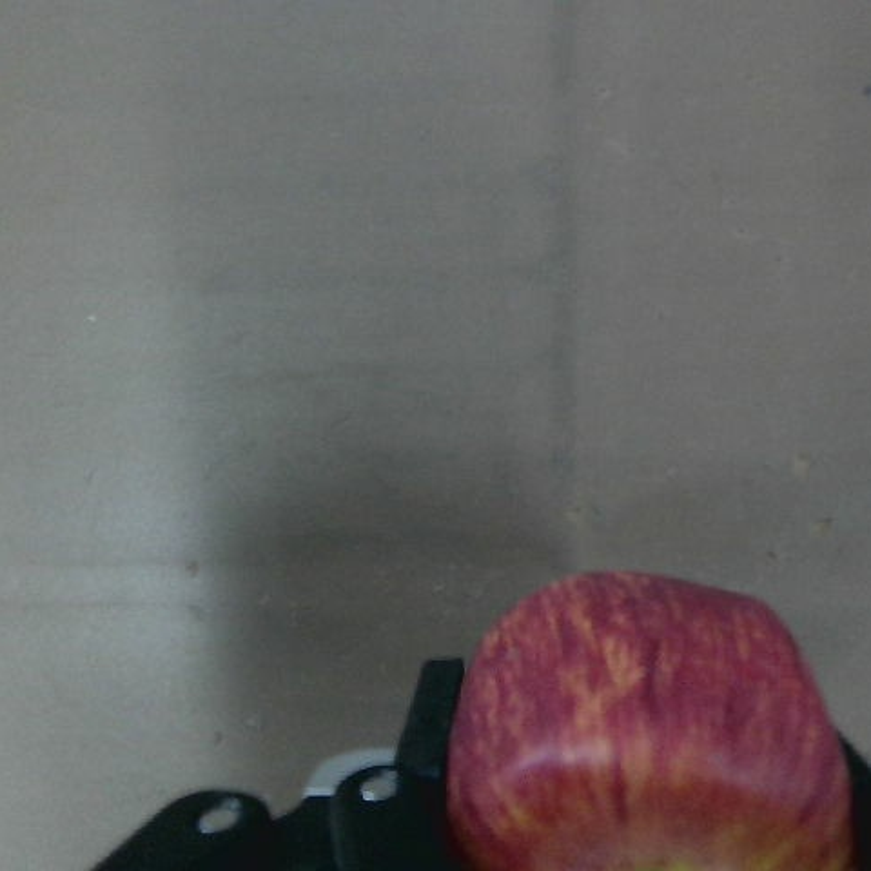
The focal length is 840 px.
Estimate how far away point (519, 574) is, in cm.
18.6
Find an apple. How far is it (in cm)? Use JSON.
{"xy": [641, 726], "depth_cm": 11.0}
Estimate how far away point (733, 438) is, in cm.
18.0
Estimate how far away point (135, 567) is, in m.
0.191
